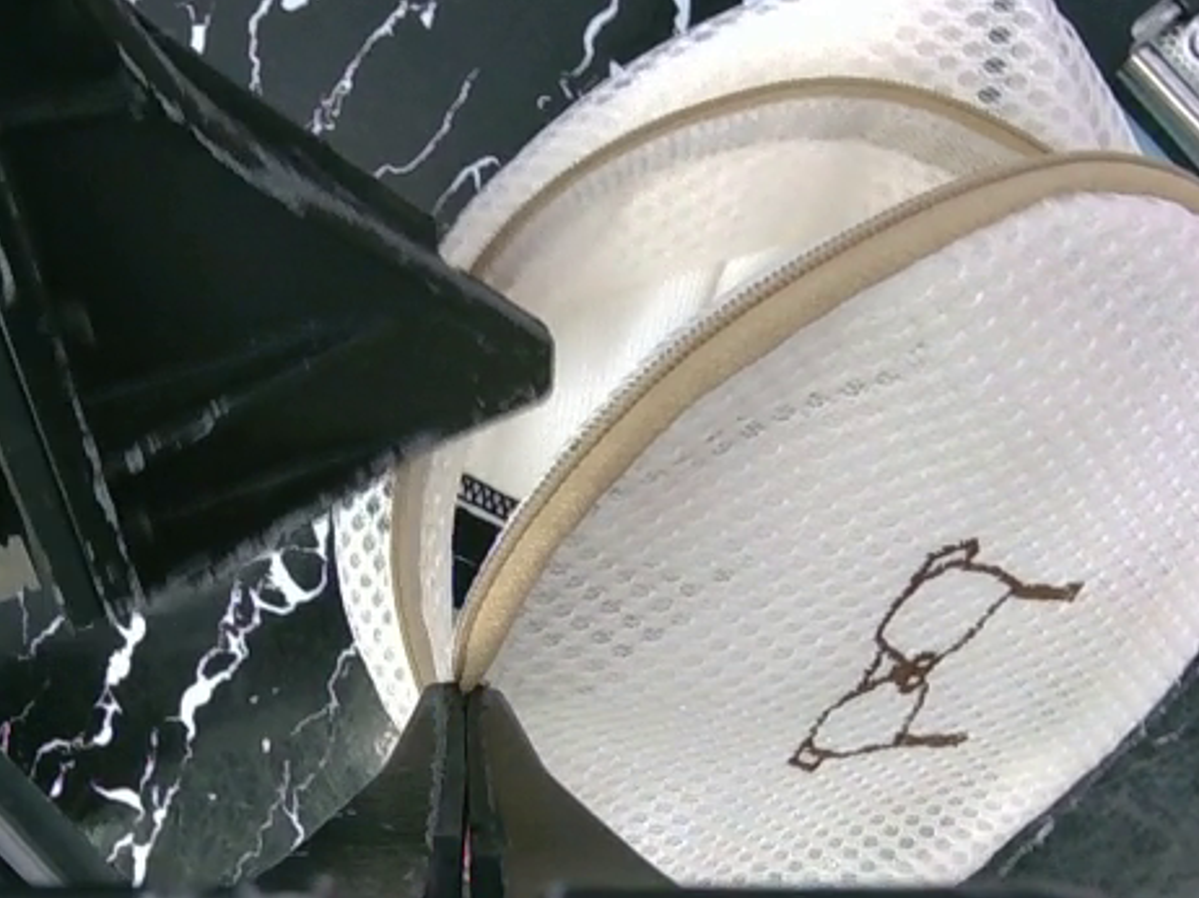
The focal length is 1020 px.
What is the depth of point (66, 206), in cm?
11.4
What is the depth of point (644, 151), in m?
0.189
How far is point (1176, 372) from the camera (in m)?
0.146
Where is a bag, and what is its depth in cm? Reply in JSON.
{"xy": [896, 473], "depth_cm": 14.1}
